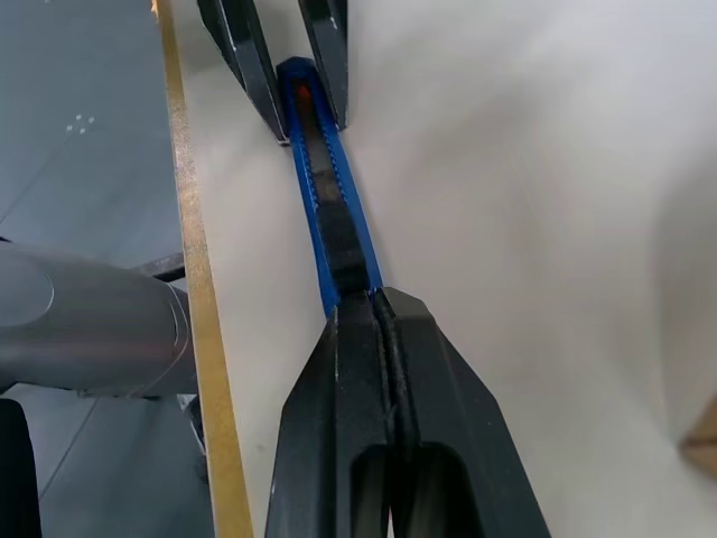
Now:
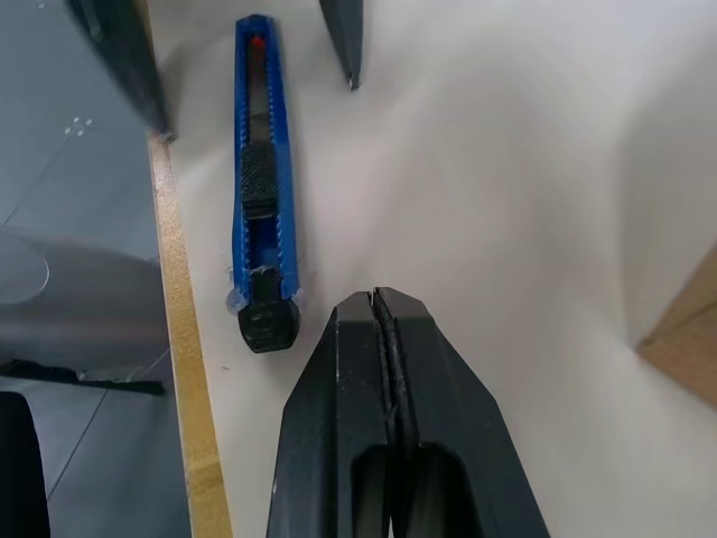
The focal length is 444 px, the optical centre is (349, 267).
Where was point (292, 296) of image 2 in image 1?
hidden
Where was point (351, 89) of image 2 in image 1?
moved
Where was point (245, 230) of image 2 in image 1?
moved
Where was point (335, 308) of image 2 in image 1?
on the gripper
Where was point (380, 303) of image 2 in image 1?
on the gripper
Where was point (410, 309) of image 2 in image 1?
on the gripper
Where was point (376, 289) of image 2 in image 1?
on the gripper
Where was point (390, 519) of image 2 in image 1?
on the gripper
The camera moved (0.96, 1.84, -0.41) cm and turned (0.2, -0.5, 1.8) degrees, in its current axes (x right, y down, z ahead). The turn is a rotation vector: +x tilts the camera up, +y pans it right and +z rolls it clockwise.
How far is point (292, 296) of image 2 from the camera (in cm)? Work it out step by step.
Match in image 1: hidden, so can't triangulate
Estimated depth ≈ 10.1 cm
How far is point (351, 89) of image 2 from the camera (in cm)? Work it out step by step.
Match in image 1: it moved, so can't triangulate
Estimated depth ≈ 14.2 cm
